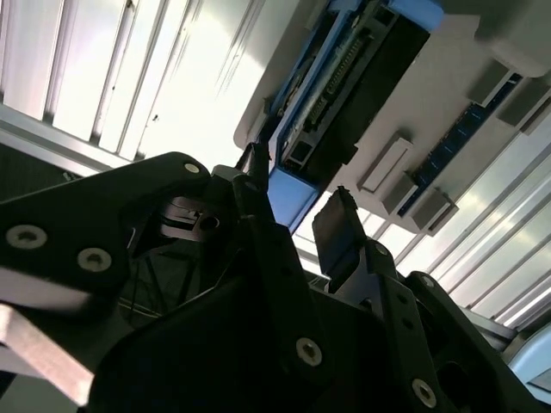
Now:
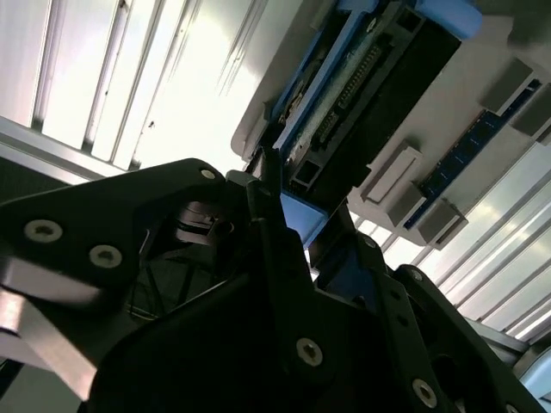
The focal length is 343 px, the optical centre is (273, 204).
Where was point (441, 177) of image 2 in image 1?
[431, 167]
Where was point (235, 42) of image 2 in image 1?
[235, 38]
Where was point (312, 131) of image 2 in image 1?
[305, 115]
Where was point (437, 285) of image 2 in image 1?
[430, 271]
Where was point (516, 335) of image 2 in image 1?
[505, 323]
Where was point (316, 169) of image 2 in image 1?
[309, 149]
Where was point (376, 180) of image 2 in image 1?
[371, 170]
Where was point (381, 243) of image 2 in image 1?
[376, 232]
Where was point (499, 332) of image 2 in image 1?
[488, 319]
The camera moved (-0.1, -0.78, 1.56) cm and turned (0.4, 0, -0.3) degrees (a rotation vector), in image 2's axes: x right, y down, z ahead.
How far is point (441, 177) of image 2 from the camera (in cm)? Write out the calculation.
In image 1: (431, 167)
Lens distortion: small
Corrected for the turn = (431, 167) rotated by (-0.4, 0, 0.3) degrees = (431, 170)
Disparity in x = 431 - 441 = -10 px
Pixels from centre = 431 - 273 = 158 px
Depth = (focal length · move right - pixels from centre · move ahead) / disparity = (343 · (-0.1) - 158 · 1.56) / (-10) = (-34.3 - 246.48) / (-10) = -280.78 / (-10) = 28.1 cm
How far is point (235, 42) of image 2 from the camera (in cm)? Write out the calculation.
In image 1: (235, 38)
Lens distortion: small
Corrected for the turn = (235, 38) rotated by (-0.4, 0, 0.3) degrees = (236, 41)
Disparity in x = 236 - 235 = 1 px, too small to triangulate
Estimated depth ≈ 24.1 cm
